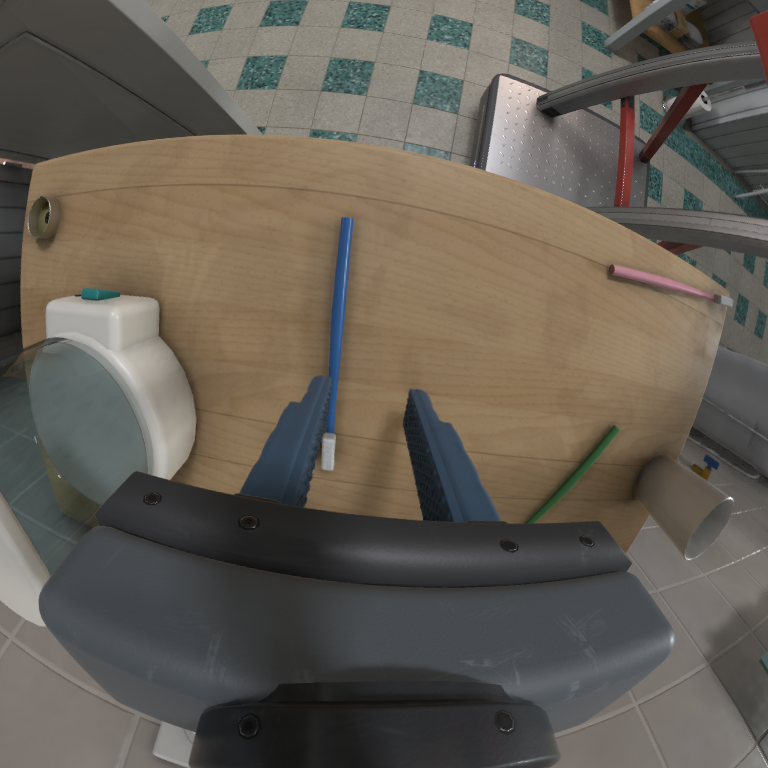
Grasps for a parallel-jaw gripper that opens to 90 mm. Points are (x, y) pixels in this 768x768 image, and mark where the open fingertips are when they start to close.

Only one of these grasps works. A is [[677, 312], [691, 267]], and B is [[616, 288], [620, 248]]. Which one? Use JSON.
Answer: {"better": "A", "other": "off_balance"}

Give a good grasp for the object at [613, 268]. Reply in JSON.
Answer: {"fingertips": [[673, 302], [677, 270]]}

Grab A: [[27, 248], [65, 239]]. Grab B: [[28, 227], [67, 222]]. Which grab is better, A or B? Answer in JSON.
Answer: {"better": "B", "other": "slips"}

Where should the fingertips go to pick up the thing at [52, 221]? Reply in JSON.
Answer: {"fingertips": [[42, 250], [54, 185]]}

